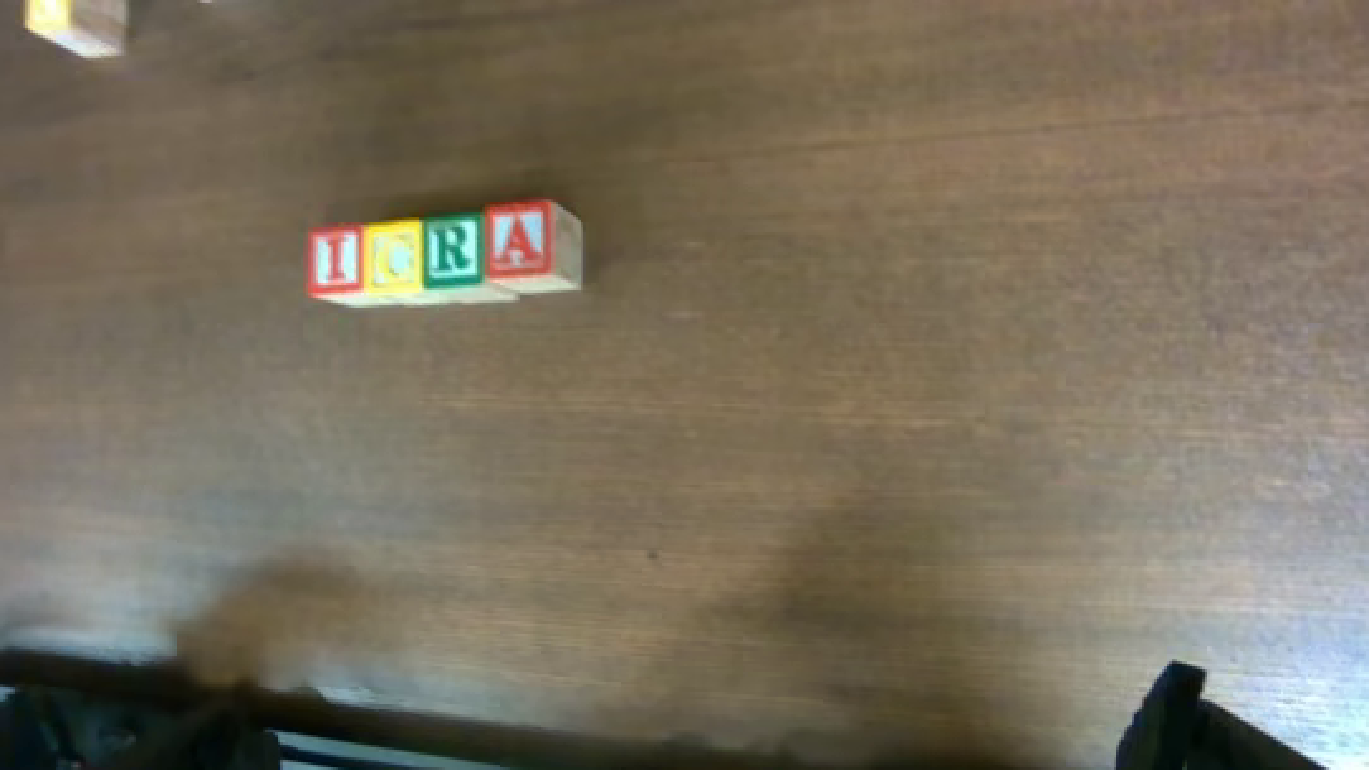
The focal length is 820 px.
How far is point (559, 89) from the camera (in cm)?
35.8
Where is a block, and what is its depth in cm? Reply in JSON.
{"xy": [536, 231], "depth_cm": 32.7}
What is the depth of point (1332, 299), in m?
0.27
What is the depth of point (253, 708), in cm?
41.1
